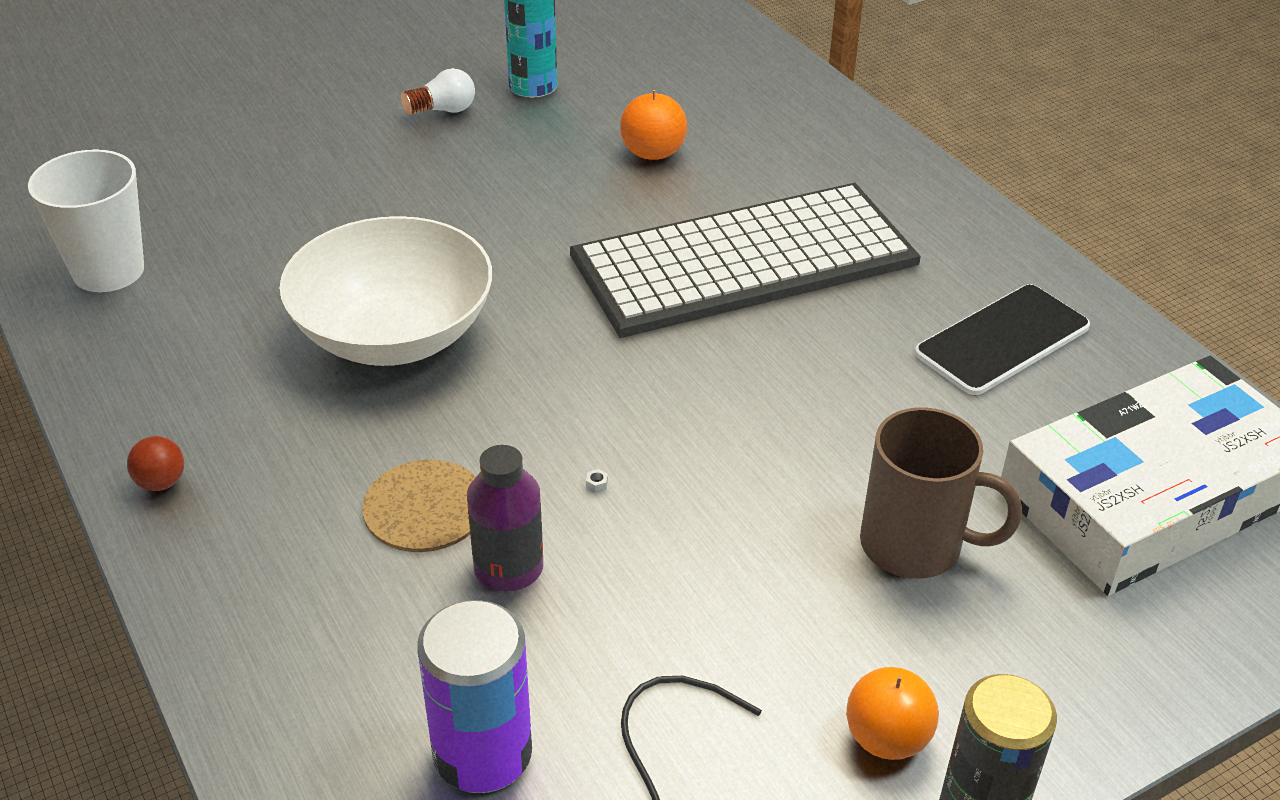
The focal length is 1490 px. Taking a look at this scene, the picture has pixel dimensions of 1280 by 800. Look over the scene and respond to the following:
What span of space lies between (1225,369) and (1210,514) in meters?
0.160

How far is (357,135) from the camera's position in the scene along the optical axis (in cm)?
155.9

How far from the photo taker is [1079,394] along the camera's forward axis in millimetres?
1269

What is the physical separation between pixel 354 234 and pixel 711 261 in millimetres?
325

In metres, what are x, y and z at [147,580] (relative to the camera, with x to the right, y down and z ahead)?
(-0.364, 0.134, 1.105)

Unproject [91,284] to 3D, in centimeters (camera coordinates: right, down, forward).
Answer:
(-49.7, -10.5, 135.2)

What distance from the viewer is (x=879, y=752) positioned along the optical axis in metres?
0.973

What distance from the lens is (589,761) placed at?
0.992 metres

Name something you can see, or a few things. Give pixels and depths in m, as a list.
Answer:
- nut (596, 476): 1.185 m
- cup (94, 228): 1.303 m

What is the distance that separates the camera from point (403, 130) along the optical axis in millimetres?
1567

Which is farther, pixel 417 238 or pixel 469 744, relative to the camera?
pixel 417 238

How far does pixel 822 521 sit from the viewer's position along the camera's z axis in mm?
1157

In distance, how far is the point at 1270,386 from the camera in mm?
2656

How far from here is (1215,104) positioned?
11.052ft

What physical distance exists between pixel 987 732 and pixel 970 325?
1.783 feet

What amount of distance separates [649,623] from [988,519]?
0.284 meters

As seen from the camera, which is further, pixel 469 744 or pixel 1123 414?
pixel 1123 414

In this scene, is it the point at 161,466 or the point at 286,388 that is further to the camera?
the point at 286,388
